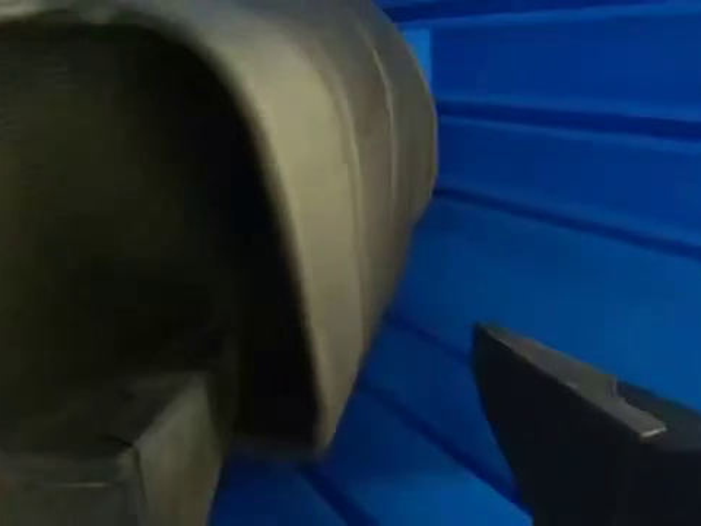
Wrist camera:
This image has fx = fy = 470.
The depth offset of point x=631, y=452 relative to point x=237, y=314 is -4.5cm.
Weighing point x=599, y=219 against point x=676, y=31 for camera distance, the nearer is point x=676, y=31.
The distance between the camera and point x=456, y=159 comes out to 17.2cm.
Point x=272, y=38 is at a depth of 7.6cm.
